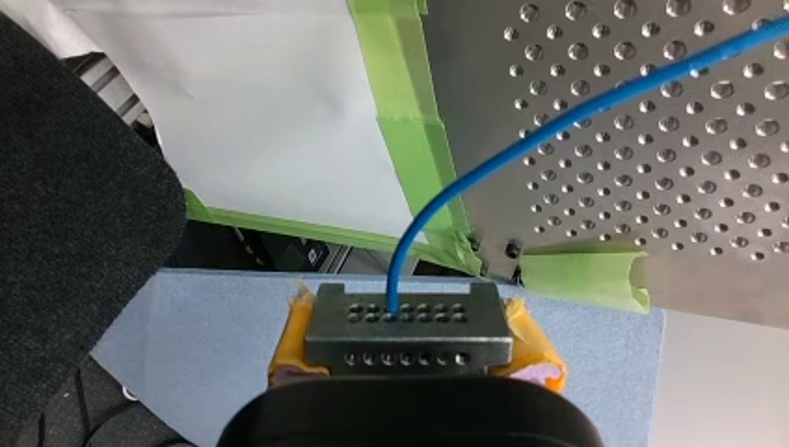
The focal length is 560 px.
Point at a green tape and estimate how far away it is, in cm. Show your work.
Pixel: (585, 278)
Endpoints: (526, 284), (630, 282)
Size in the image = sqrt((630 - 526)**2 + (284 - 282)**2) = 104 px
Actual size ~ 7.3 cm
Distance from the camera = focal length * actual size / size in the image = 560 * 7.3 / 104 = 39.3 cm
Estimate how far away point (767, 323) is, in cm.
35.0
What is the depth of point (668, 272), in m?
0.349
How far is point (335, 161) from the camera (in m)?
0.398
